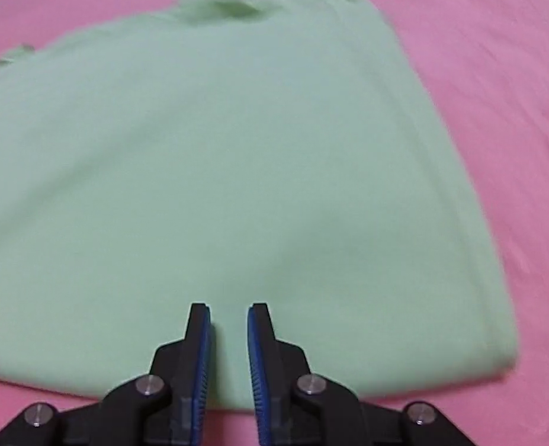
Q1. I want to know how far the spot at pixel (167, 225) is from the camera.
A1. 0.156 m

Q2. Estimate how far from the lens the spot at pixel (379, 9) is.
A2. 0.270 m

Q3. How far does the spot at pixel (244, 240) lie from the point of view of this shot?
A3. 0.148 m

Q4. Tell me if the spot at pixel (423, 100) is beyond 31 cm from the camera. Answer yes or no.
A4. No

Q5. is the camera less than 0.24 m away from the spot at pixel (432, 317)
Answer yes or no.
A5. Yes

